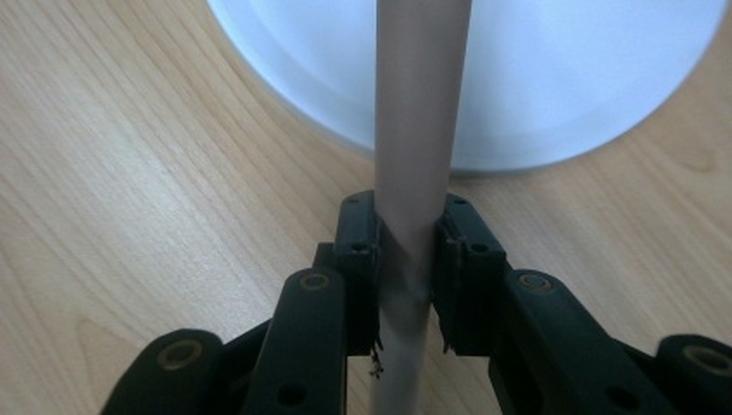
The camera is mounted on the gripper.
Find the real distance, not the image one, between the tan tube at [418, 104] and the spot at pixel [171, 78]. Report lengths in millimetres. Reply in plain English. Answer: A string stretched from the tan tube at [418, 104] to the spot at pixel [171, 78] would measure 109mm.
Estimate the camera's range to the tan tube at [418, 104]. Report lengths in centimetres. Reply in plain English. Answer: The tan tube at [418, 104] has a depth from the camera of 7.0cm.
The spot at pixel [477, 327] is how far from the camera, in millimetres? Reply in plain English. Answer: From the lens, the spot at pixel [477, 327] is about 79mm away.
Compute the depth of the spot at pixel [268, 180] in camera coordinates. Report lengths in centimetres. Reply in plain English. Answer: The estimated depth of the spot at pixel [268, 180] from the camera is 13.8cm.
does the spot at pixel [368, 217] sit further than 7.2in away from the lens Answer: No.
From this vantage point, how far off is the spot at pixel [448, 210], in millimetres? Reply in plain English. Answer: The camera is separated from the spot at pixel [448, 210] by 92mm.
